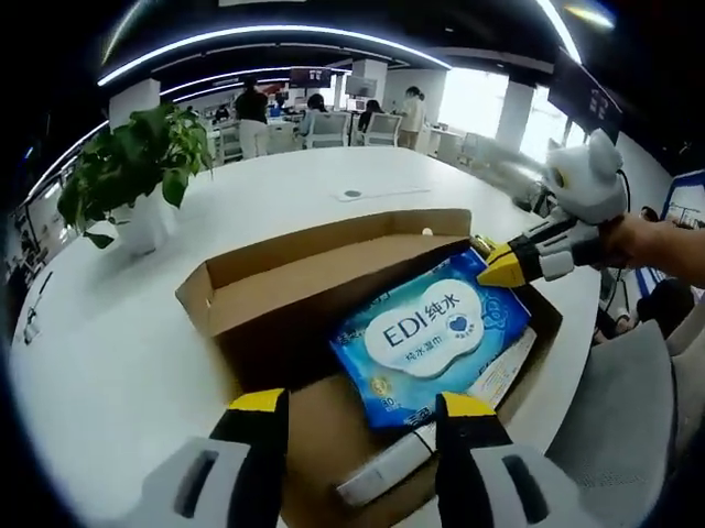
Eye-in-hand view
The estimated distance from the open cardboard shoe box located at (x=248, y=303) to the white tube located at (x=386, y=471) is one hundred seventy-three millimetres.
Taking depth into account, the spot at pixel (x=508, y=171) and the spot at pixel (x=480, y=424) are two thousand four hundred ninety-six millimetres apart.
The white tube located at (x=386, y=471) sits one hundred thirty-one millimetres from the camera.
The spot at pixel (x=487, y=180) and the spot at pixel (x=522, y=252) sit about two thousand eight hundred eighty-two millimetres from each other.
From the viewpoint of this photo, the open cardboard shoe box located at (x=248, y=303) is one hundred seventy-nine millimetres away.
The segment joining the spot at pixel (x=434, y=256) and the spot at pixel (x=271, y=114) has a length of five thousand six hundred sixty-nine millimetres.
